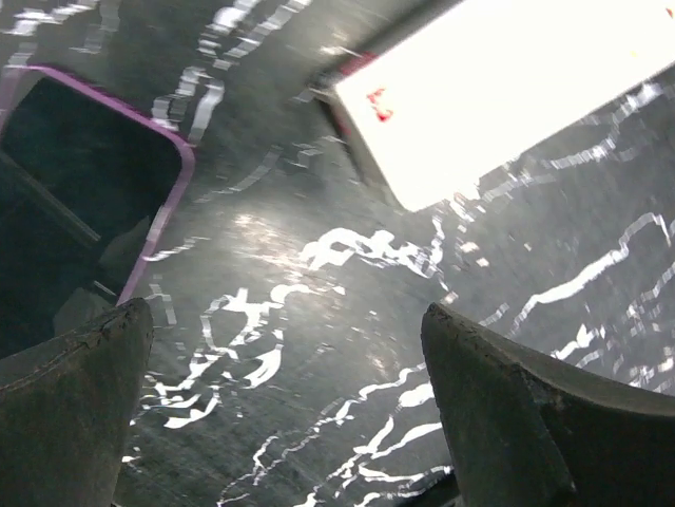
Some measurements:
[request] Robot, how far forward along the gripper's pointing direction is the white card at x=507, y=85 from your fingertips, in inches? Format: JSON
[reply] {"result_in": 2.3}
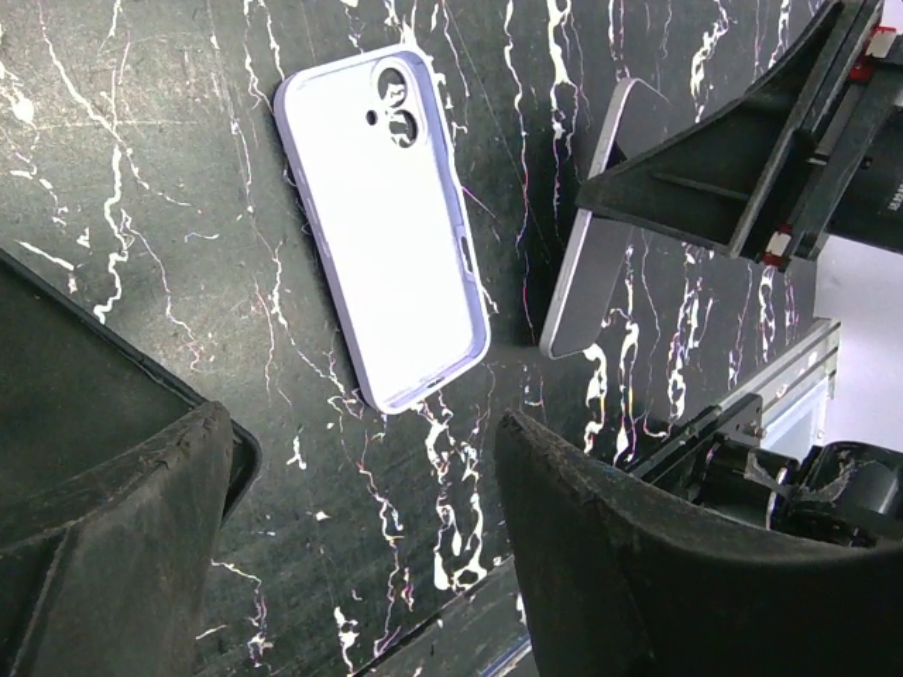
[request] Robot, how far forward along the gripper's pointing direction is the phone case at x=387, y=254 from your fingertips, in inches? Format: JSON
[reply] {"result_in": 4.9}
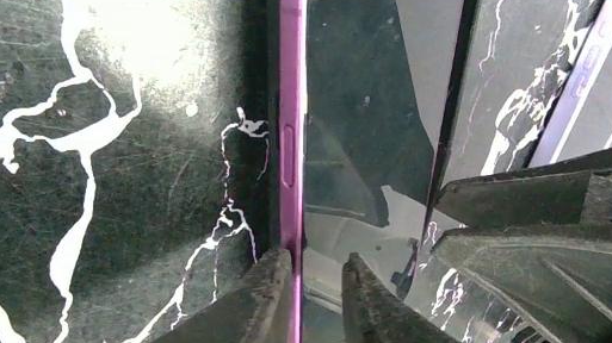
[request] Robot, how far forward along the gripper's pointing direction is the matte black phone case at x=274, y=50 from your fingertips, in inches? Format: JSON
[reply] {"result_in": 1.1}
